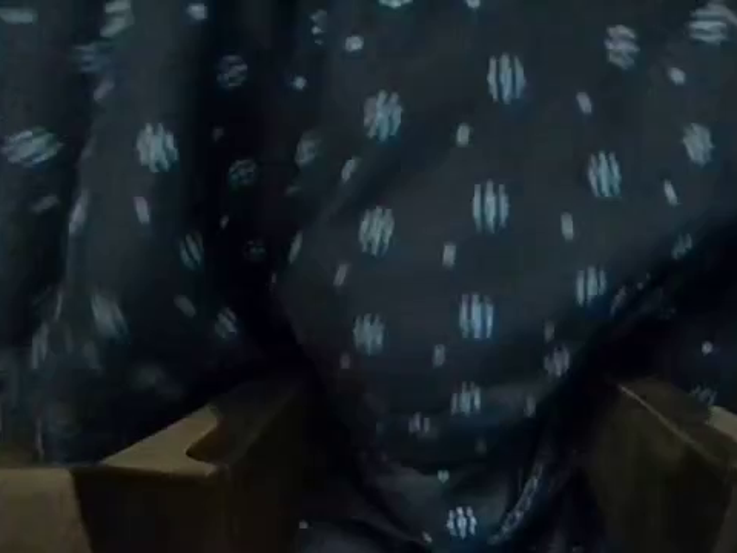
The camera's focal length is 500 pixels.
> How far back from the lens is pixel column 694, row 432? Reply in plain English.
Pixel column 694, row 432 lies at roughly 0.063 meters from the camera.
> Depth reading at the navy dotted shirt @ column 478, row 263? Reply in plain English.
The camera sees the navy dotted shirt @ column 478, row 263 at a depth of 0.075 meters.
> What depth does the camera see pixel column 346, row 31 at? Reply in plain English.
The range from the camera to pixel column 346, row 31 is 0.078 meters.
> distance from camera to pixel column 383, row 266? Reply in plain English.
From the viewpoint of this photo, pixel column 383, row 266 is 0.076 meters away.
> What distance is pixel column 432, row 48 from the camera at? Reply in plain English.
The camera is separated from pixel column 432, row 48 by 0.075 meters.
> Where along the depth axis is pixel column 558, row 97, counting from the camera? Reply in plain English.
Measured from the camera, pixel column 558, row 97 is 0.074 meters away.
> Compute the depth of pixel column 476, row 142 in camera coordinates. Reply in plain English.
Relative to the camera, pixel column 476, row 142 sits at a depth of 0.075 meters.
